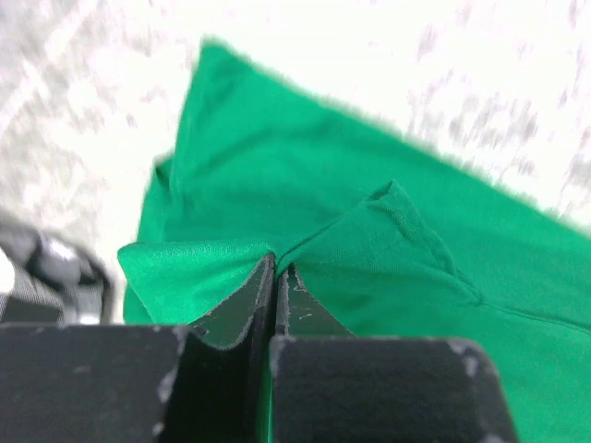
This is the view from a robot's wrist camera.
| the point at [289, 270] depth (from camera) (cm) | 12.7 |
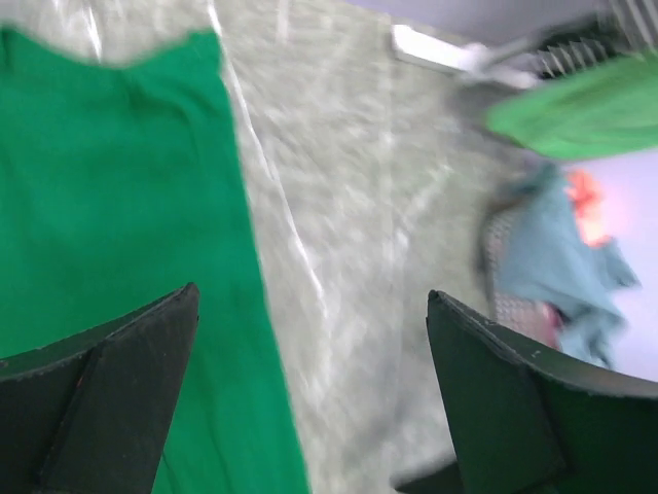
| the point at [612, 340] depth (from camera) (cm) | 50.2 |
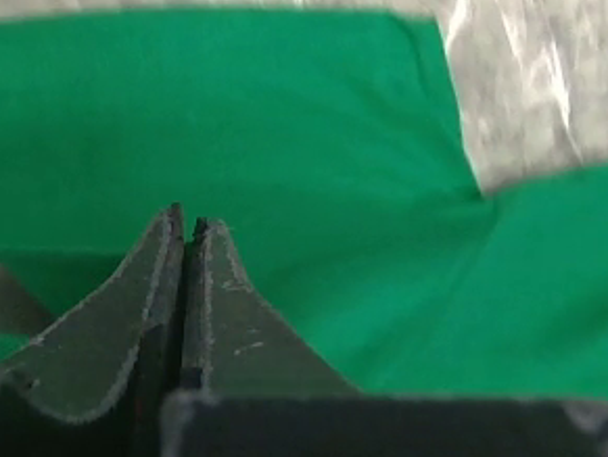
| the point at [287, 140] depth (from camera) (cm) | 25.4 |
